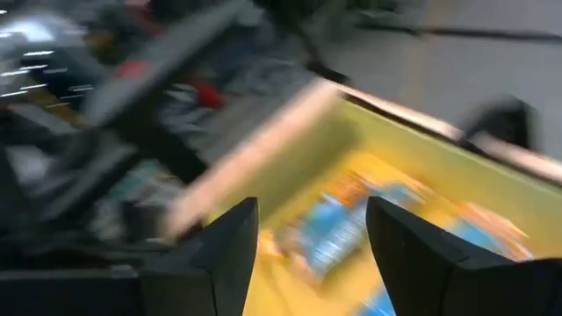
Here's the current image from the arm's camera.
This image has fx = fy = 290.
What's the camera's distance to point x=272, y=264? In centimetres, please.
In this image, the depth of point x=272, y=264 is roughly 27.4 cm.
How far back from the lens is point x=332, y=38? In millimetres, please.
Point x=332, y=38 lies at roughly 2788 mm from the camera.
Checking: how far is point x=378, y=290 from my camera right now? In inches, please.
Along the camera's viewing axis, point x=378, y=290 is 8.1 in out.
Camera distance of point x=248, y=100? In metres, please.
Point x=248, y=100 appears at a camera distance of 2.704 m.
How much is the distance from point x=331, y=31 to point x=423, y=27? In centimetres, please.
Point x=331, y=31 and point x=423, y=27 sit about 107.2 cm from each other.
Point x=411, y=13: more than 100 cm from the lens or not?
yes
